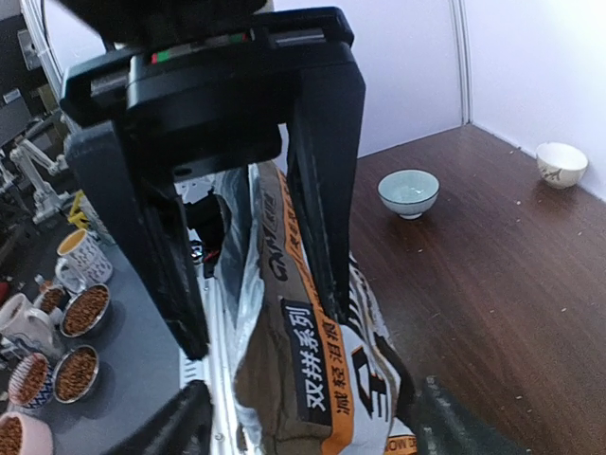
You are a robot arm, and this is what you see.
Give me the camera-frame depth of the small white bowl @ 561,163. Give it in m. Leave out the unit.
0.523
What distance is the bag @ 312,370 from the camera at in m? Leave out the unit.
0.116
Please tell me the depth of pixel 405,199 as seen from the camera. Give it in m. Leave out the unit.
0.584
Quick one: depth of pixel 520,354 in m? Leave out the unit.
0.319
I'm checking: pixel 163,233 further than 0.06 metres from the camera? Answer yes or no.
yes
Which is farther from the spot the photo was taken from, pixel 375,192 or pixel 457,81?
pixel 457,81
